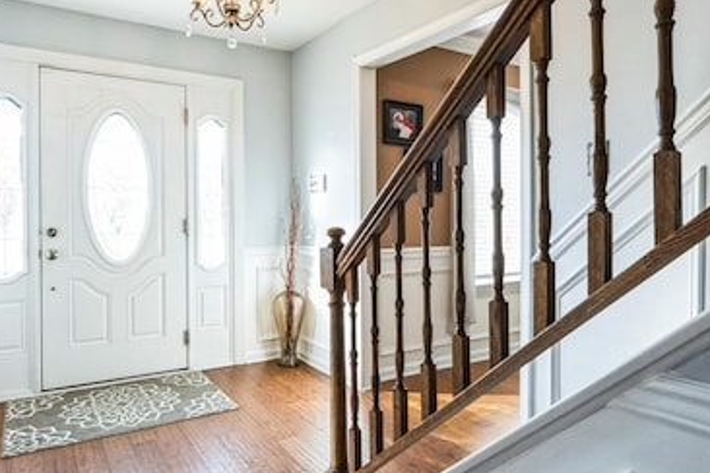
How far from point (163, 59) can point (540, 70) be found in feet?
10.8

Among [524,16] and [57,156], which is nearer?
[524,16]

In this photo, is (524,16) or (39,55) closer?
(524,16)

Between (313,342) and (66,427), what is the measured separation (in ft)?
5.95

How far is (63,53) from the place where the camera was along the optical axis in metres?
3.27

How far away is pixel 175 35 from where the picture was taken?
3.71 m

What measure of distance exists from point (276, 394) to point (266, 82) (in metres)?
2.44

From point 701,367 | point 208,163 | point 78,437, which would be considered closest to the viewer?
point 701,367

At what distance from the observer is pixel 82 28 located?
3.35 m

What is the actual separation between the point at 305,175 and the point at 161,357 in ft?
5.85

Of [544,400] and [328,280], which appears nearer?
[328,280]

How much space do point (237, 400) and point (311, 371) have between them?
772 mm

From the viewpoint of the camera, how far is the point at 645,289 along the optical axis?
1.92 m

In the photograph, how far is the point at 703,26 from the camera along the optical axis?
1.86 meters

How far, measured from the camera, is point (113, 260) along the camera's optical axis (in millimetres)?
3533

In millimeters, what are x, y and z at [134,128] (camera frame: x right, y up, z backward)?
(-1604, 783, -3572)

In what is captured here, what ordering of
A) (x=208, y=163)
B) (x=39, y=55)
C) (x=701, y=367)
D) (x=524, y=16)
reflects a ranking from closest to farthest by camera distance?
(x=701, y=367), (x=524, y=16), (x=39, y=55), (x=208, y=163)

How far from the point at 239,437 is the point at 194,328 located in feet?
4.31

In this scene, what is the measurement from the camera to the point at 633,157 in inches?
81.4

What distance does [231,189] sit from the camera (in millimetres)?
3987

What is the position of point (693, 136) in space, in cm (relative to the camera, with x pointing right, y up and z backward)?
(113, 34, -182)

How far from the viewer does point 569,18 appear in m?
2.28

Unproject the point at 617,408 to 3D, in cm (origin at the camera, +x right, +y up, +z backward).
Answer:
(42, -28, -88)
